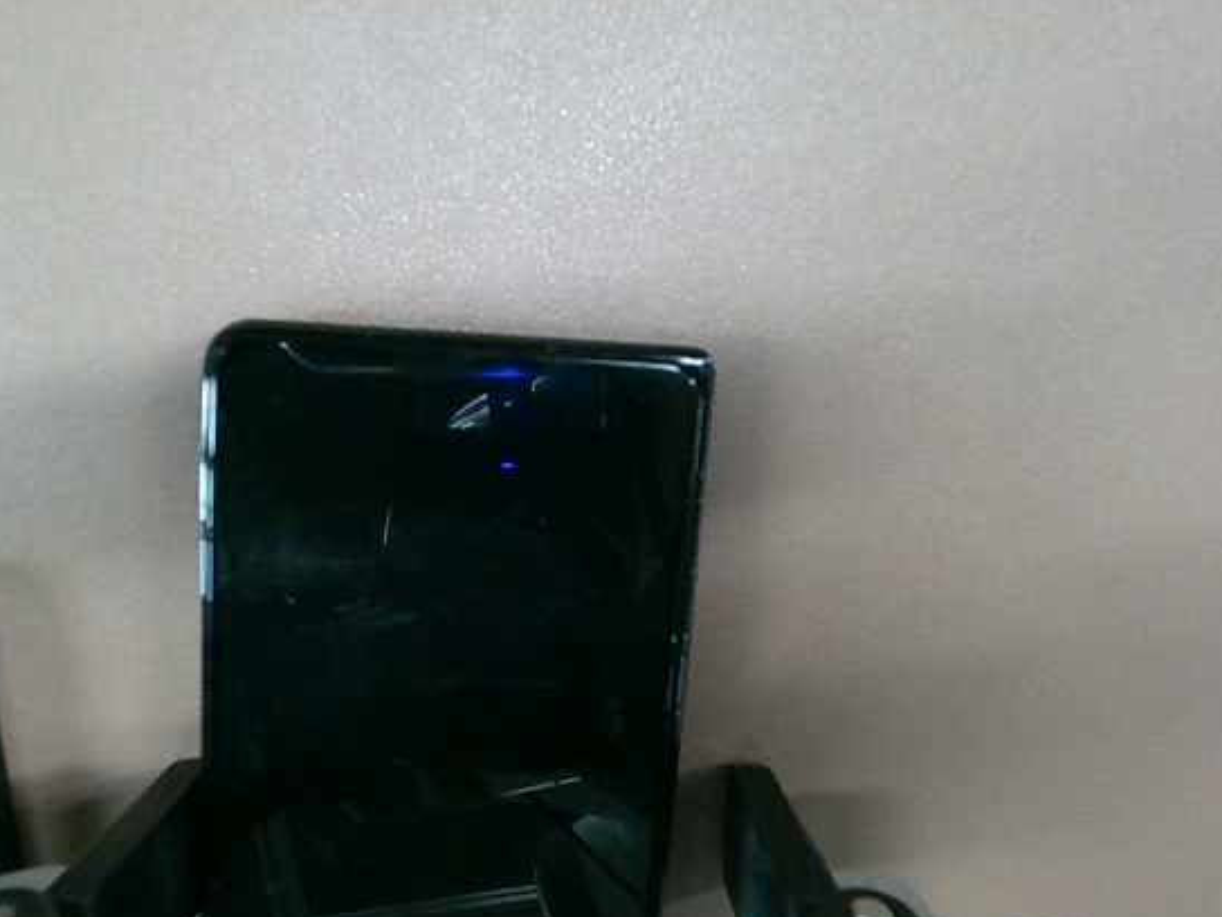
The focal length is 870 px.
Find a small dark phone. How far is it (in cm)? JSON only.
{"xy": [452, 522], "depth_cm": 11.6}
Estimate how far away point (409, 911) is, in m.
0.125
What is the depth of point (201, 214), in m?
0.123
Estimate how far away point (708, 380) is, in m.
0.115
